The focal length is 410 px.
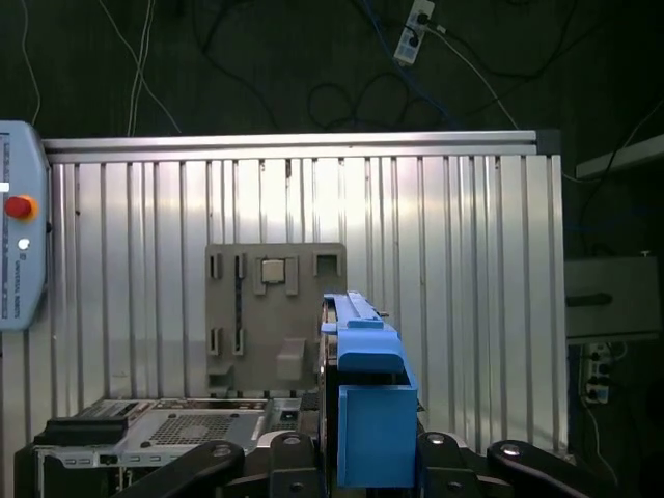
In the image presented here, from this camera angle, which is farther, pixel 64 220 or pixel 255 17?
pixel 255 17

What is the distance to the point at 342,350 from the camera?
11.5cm

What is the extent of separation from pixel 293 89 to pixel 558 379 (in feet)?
4.08

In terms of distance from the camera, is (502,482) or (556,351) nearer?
(502,482)

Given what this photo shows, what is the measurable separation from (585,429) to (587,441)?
0.150 ft

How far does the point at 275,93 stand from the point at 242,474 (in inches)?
59.29

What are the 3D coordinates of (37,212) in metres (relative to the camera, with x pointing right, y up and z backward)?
(-0.412, 0.059, -0.575)

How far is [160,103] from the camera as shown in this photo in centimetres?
146.6

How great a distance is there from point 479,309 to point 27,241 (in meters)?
0.66

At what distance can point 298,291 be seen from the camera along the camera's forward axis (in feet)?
2.00

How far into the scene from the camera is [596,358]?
1.43 m

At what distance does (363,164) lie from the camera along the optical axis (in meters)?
0.62

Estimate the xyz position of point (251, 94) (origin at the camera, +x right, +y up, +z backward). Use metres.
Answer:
(-0.278, 0.567, -1.464)

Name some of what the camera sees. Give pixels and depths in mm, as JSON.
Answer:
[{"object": "slatted desk", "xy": [467, 260], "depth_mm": 624}, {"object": "open computer case", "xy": [157, 430], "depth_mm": 496}, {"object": "grey fixture plate", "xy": [275, 312], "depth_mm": 609}]

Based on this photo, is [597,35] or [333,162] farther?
[597,35]

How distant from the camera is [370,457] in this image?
0.11 metres

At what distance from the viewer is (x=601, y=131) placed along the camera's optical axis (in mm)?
1481

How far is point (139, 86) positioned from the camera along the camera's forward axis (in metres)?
1.47
